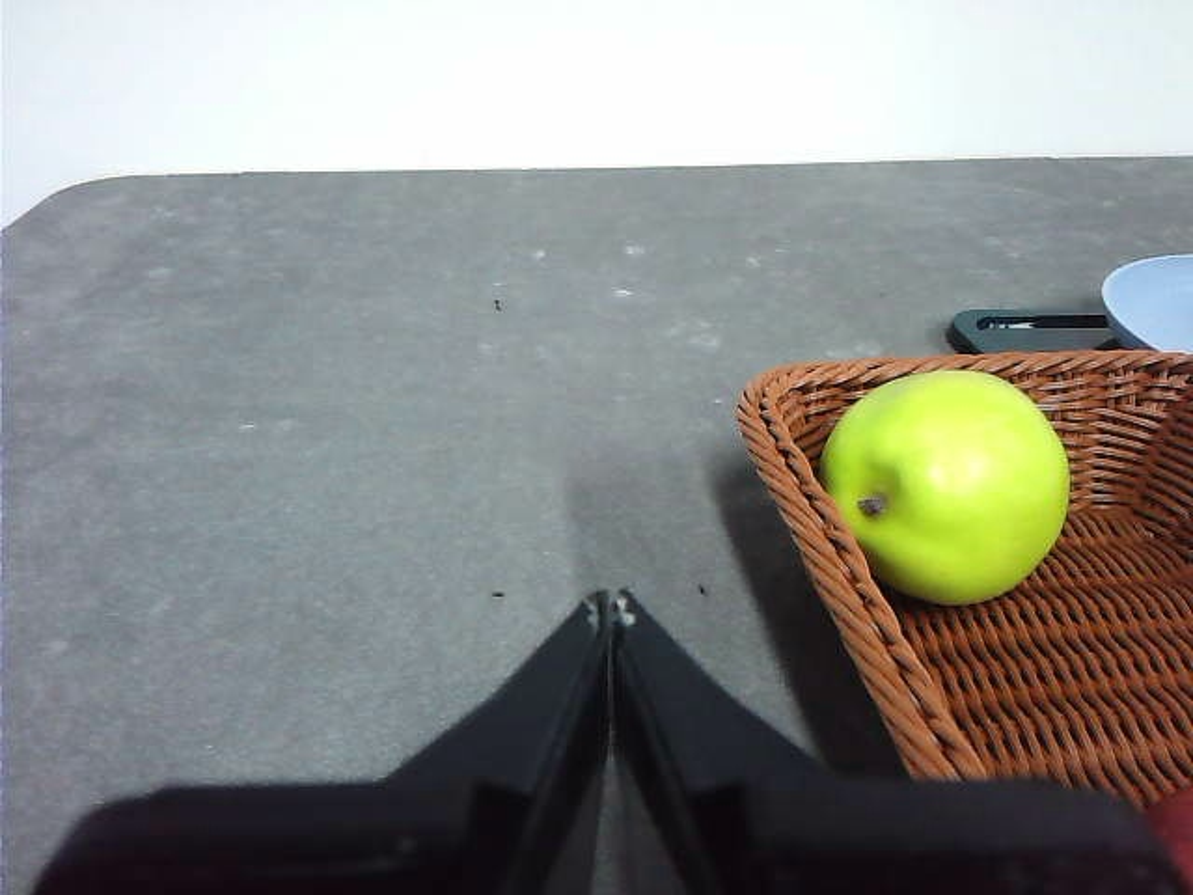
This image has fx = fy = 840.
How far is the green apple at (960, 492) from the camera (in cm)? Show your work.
Actual span: about 7.2 cm
Opposite edges: (885, 384), (1021, 580)
Span in the image = sqrt((1021 - 885)^2 + (580 - 384)^2) = 239 px
Distance = focal length * actual span / span in the image = 840 * 7.2 / 239 = 25.3 cm
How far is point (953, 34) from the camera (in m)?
0.72
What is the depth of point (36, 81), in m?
0.65
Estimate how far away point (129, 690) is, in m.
0.27
